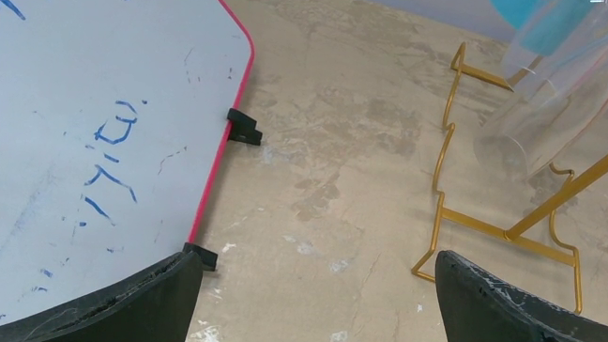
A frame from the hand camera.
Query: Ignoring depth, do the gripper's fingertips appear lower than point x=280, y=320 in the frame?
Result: no
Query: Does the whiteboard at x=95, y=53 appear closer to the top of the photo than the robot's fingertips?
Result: yes
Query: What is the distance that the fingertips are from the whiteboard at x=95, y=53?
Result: 259 mm
